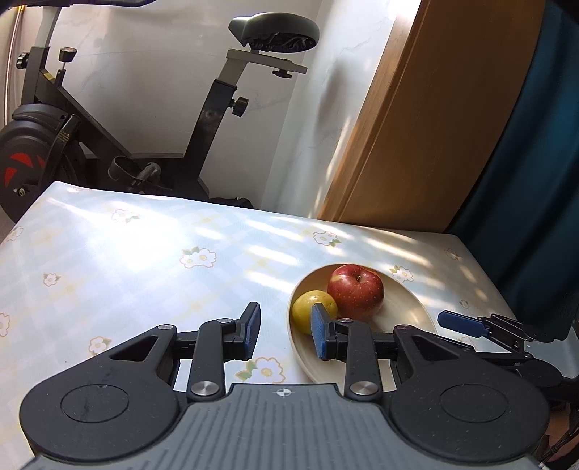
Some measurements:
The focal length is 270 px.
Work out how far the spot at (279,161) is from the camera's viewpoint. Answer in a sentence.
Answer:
Looking through the camera, the spot at (279,161) is about 37.4 inches away.
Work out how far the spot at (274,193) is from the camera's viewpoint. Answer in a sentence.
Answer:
Looking through the camera, the spot at (274,193) is about 38.3 inches away.
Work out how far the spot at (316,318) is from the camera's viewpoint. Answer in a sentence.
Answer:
Looking through the camera, the spot at (316,318) is about 5.4 inches away.
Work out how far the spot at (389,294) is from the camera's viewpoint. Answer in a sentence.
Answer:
Looking through the camera, the spot at (389,294) is about 13.7 inches away.
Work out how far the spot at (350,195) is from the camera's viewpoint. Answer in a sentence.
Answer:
Looking through the camera, the spot at (350,195) is about 18.8 inches away.
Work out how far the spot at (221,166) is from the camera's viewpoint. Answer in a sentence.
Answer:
Looking through the camera, the spot at (221,166) is about 39.6 inches away.
